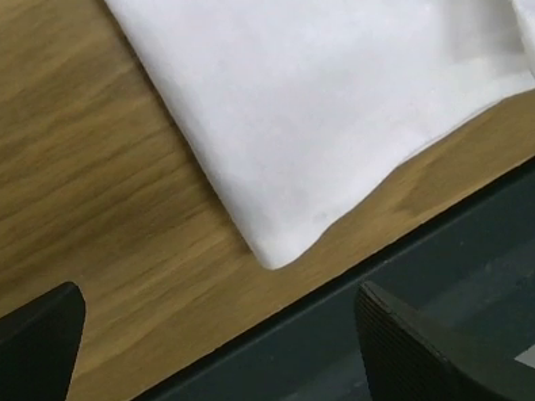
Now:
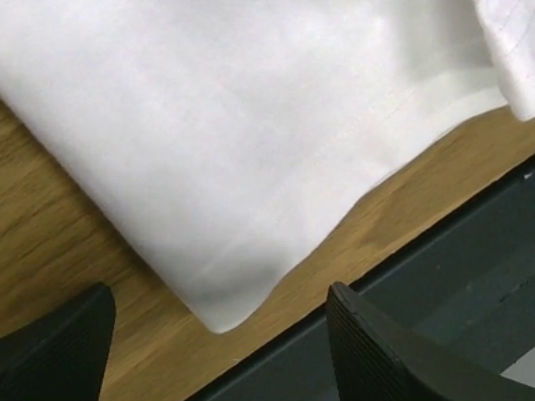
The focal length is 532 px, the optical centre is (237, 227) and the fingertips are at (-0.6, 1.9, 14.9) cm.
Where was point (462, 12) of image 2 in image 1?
[498, 4]
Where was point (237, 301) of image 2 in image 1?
[291, 241]
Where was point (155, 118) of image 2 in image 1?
[242, 70]
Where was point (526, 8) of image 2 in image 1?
out of view
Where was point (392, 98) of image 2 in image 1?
[434, 74]
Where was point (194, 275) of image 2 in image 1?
[256, 215]
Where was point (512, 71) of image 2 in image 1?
out of view
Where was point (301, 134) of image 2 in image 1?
[355, 99]
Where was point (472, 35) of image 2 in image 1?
[505, 26]
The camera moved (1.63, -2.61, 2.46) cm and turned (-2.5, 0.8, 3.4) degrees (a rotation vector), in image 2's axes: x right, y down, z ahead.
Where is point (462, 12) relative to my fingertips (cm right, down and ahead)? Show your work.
Same point in image 1: (498, 4)
Lens distortion: small
Corrected for the turn = (498, 4) rotated by (2.5, -0.8, -3.4) degrees = (479, -37)
Shift in y = -37 - 12 = -49 px
Pixels from centre = -37 - 227 = -264 px
Depth = (focal length * move down - pixels from centre * move ahead) / shift = (532 * (-2.61) - (-264) * 2.46) / (-49) = (-1388.52 - (-649.44)) / (-49) = -739.08 / (-49) = 15.1 cm
Right of the camera = (x - centre x) * depth / focal length = (462 - 237) * 15.1 / 532 = 6.4 cm
Down from the camera = (y - centre y) * depth / focal length = (12 - 227) * 15.1 / 532 = -6.1 cm
From the fingertips = (right, down, depth) - fingertips = (6.4, -6.1, 15.1) - (-0.6, 1.9, 14.9) = (7.0, -8.0, 0.2) cm
Is that point where the fingertips would close? no
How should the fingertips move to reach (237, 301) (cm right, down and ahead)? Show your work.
Same point in image 1: (291, 241)
Lens distortion: small
Corrected for the turn = (291, 241) rotated by (2.5, -0.8, -3.4) degrees = (284, 215)
Shift in y = 215 - 301 = -86 px
Pixels from centre = 215 - 227 = -12 px
Depth = (focal length * move down - pixels from centre * move ahead) / shift = (532 * (-2.61) - (-12) * 2.46) / (-86) = (-1388.52 - (-29.52)) / (-86) = -1359 / (-86) = 15.8 cm
Right of the camera = (x - centre x) * depth / focal length = (237 - 237) * 15.8 / 532 = 0.0 cm
Down from the camera = (y - centre y) * depth / focal length = (301 - 227) * 15.8 / 532 = 2.2 cm
From the fingertips = (right, down, depth) - fingertips = (0.0, 2.2, 15.8) - (-0.6, 1.9, 14.9) = (0.6, 0.3, 0.9) cm
Is that point where the fingertips would close? yes
